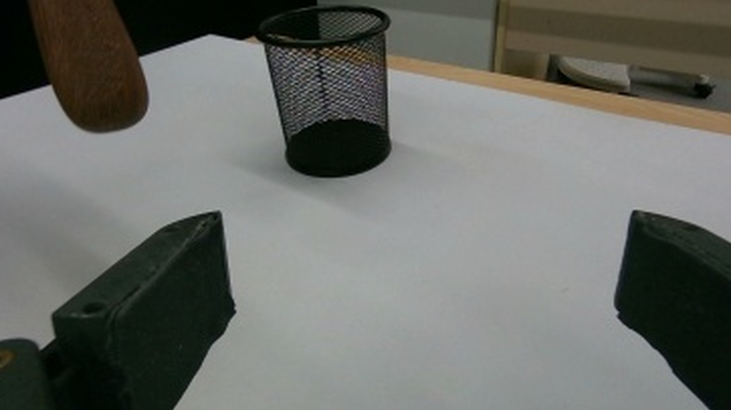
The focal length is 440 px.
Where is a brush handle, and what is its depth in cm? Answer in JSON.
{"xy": [89, 55], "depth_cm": 15.0}
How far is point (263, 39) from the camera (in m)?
0.274
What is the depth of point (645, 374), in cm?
18.1
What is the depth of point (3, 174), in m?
0.344
